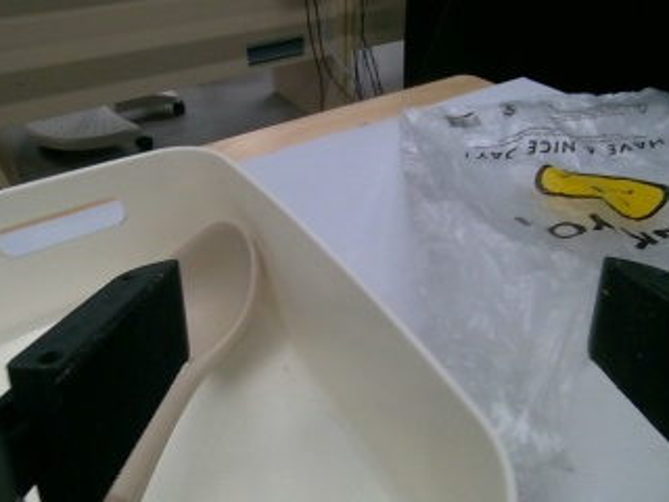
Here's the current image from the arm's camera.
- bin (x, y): (345, 346)
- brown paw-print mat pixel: no brown paw-print mat in view
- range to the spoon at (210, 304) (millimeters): 278
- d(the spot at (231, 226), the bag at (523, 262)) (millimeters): 216
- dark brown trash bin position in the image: not in the image
